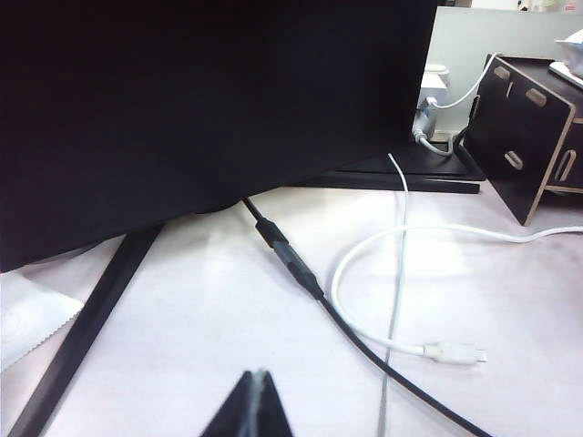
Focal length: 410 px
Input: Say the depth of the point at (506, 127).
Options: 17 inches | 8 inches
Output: 17 inches
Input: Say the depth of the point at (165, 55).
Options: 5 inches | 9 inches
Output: 9 inches
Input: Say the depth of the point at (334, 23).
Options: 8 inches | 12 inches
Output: 12 inches
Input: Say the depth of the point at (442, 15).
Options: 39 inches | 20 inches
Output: 20 inches
